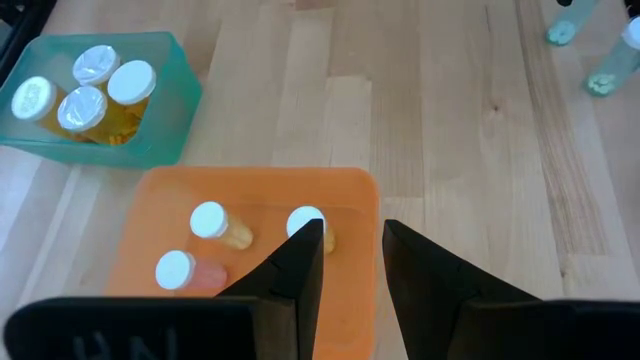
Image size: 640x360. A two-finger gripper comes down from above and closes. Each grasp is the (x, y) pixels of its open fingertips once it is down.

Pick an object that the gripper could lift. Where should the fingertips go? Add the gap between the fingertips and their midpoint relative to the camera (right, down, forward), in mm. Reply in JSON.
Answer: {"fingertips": [[226, 253], [236, 206]], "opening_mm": 38, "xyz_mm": [-73, 37, 257]}

